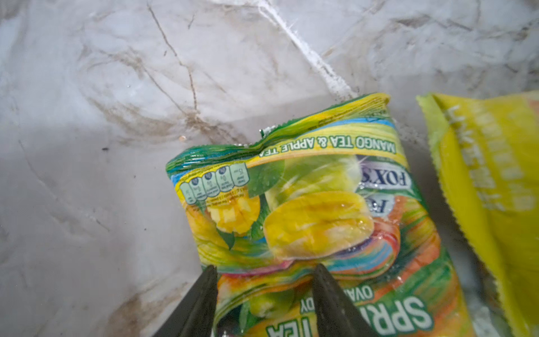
Is the yellow packet at (483, 135) right of the gripper or left of it? Answer in a sentence.

Horizontally, the yellow packet at (483, 135) is offset from the gripper to the right.

up or down in the cam view to aim at the yellow packet at (483, 135)
Answer in a sentence.

In the gripper's camera frame, the direction toward the yellow packet at (483, 135) is up.

What's the z-distance of the yellow packet at (483, 135) from the camera? Answer in a sentence.

The yellow packet at (483, 135) has a depth from the camera of 0.082 m.

